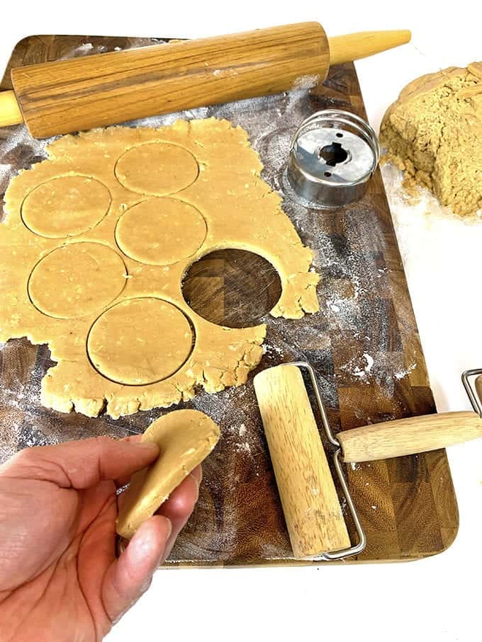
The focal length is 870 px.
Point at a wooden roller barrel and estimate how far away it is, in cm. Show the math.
Pixel: (299, 464)
Edges: (273, 368), (322, 552)
Apparent size = √((322 − 273)² + (552 − 368)²) = 190 px
Physical size ≈ 10.9 cm
Depth = focal length × physical size ÷ apparent size = 870 × 10.9 ÷ 190 = 49.9 cm
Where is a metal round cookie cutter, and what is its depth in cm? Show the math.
Pixel: (332, 158)
Edges: (314, 202), (351, 113)
Apparent size = √((351 − 314)² + (202 − 113)²) = 96 px
Physical size ≈ 7.1 cm
Depth = focal length × physical size ÷ apparent size = 870 × 7.1 ÷ 96 = 64.3 cm
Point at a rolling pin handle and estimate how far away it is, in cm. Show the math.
Pixel: (364, 44)
Edges: (329, 52), (411, 34)
Apparent size = √((411 − 329)² + (52 − 34)²) = 84 px
Physical size ≈ 6.9 cm
Depth = focal length × physical size ÷ apparent size = 870 × 6.9 ÷ 84 = 71.5 cm
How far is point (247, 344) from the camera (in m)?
0.561
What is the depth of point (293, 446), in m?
0.503
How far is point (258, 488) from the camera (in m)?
0.516
